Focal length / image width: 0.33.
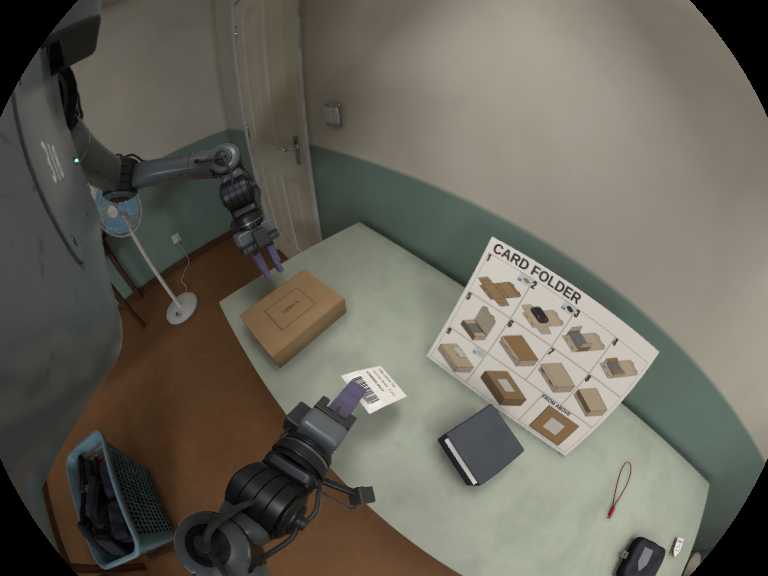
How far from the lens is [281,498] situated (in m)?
0.16

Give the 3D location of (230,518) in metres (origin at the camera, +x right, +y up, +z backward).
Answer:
(-0.132, -0.199, -0.123)

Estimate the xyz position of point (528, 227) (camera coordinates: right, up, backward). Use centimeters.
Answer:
(32.0, 13.4, -48.7)

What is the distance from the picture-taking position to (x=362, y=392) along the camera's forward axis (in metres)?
0.35

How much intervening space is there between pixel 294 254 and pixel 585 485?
6.526 ft

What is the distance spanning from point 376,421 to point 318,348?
219 millimetres

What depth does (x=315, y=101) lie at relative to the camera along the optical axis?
0.74 meters

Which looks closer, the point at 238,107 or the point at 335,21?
the point at 335,21

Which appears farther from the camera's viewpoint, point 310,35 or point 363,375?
point 310,35

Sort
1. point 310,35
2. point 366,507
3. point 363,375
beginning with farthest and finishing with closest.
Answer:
point 366,507 → point 310,35 → point 363,375

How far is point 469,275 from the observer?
69.8 centimetres

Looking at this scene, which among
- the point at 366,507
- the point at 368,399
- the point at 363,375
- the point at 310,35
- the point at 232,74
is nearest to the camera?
the point at 368,399

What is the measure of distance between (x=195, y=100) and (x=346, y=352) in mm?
2259

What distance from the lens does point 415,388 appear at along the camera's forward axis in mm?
514

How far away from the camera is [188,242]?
187.9cm

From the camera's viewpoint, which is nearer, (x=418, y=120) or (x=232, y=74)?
(x=418, y=120)

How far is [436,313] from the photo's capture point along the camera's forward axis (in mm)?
653

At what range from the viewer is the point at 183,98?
3.693 feet

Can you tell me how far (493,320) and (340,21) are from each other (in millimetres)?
928

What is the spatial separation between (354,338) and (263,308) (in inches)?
9.41

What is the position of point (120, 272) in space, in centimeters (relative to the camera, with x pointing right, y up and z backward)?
(-230.7, 13.6, -134.9)

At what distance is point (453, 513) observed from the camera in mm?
328

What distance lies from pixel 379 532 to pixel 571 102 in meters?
1.57
